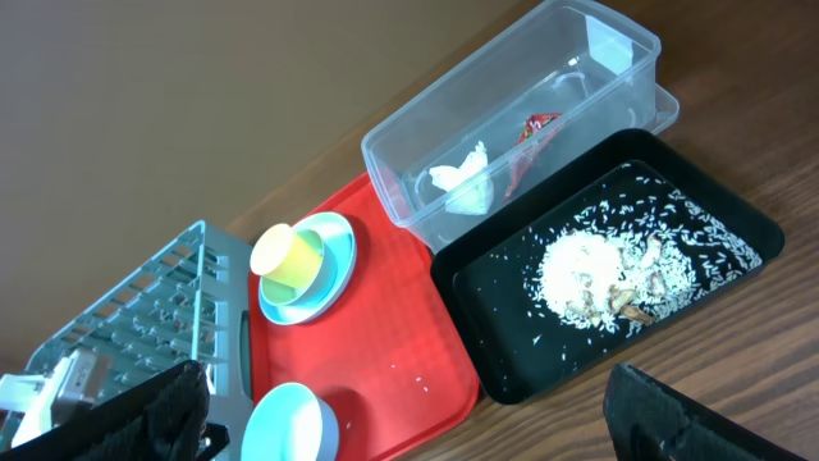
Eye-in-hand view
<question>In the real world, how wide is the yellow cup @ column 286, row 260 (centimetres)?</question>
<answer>6.6</answer>
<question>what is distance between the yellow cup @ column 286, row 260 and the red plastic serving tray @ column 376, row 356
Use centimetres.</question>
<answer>16.8</answer>
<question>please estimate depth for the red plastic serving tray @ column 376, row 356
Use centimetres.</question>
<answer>49.0</answer>
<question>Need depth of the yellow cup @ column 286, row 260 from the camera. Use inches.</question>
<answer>21.0</answer>
